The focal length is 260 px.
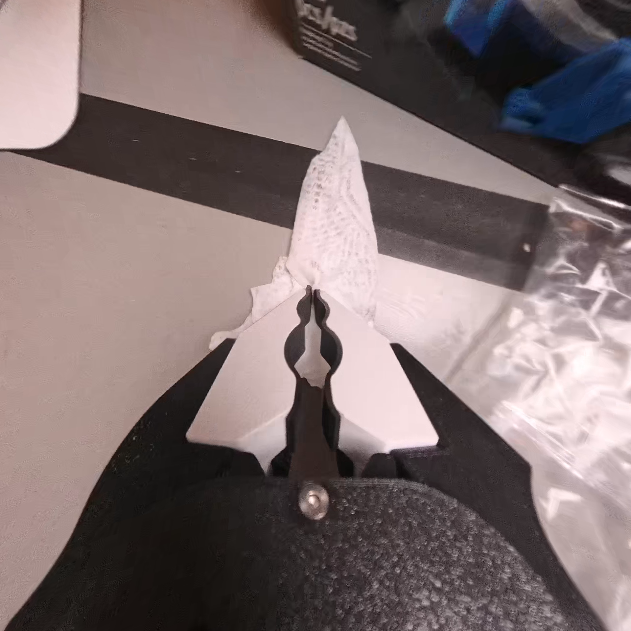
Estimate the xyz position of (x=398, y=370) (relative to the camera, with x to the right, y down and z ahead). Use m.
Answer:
(0.026, 0.017, 0.083)

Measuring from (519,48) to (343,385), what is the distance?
0.434 ft

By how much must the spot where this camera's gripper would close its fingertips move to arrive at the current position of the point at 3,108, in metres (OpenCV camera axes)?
(-0.200, -0.119, 0.017)

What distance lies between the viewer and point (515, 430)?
0.132m

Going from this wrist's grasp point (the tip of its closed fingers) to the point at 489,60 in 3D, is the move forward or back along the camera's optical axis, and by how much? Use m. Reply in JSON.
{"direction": "back", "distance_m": 0.051}

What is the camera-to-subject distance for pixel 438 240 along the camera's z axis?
0.147 m

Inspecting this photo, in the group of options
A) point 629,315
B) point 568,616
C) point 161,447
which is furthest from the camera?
point 629,315

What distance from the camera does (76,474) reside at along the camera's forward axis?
0.173 m

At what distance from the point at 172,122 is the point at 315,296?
5.71 inches

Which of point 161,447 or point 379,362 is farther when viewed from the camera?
point 379,362

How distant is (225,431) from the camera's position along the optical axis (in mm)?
66

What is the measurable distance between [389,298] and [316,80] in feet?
0.436

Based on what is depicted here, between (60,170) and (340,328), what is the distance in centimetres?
21.1

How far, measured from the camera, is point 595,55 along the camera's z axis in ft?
0.276

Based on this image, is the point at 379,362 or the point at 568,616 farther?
the point at 379,362

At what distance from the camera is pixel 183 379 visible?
0.261ft

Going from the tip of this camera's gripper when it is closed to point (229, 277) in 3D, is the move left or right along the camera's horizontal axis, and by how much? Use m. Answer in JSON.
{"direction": "left", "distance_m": 0.052}

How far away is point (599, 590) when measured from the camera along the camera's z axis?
0.122 metres

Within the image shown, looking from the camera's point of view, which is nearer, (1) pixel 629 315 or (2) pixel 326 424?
(2) pixel 326 424

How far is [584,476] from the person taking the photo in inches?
4.85

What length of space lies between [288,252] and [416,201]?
7.8cm

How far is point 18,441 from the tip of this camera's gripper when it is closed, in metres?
0.224

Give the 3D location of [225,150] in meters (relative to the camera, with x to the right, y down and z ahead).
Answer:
(-0.054, -0.099, 0.160)

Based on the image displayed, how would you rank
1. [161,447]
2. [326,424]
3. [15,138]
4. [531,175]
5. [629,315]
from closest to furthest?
[161,447]
[326,424]
[629,315]
[531,175]
[15,138]

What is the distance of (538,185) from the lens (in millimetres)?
141

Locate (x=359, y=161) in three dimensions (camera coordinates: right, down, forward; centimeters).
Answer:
(2.4, -8.6, 14.8)

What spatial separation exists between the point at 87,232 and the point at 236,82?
13.2cm
